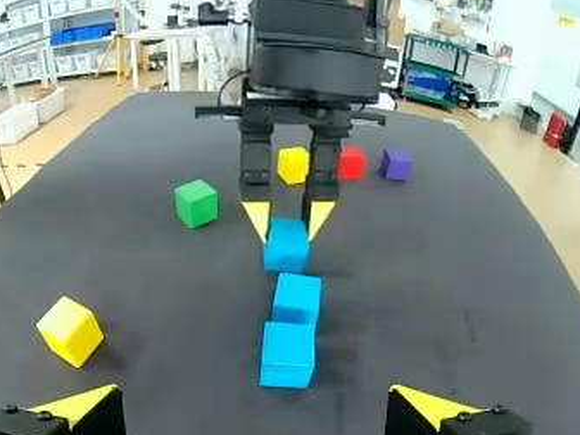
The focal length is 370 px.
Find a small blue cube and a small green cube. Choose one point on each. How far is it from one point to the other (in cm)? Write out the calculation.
Small blue cube: at (285, 344), depth: about 21.1 cm
Small green cube: at (197, 199), depth: about 31.9 cm
Difference across the image: about 12.7 cm
Depth difference = 31.9 - 21.1 = 10.8 cm
Straight-line distance = sqrt(difference across the image^2 + depth difference^2) = sqrt(12.7^2 + 10.8^2) = 16.7 cm
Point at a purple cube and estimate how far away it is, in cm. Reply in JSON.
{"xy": [397, 164], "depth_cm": 42.0}
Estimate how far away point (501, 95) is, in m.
3.605
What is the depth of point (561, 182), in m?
2.448
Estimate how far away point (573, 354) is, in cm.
23.8
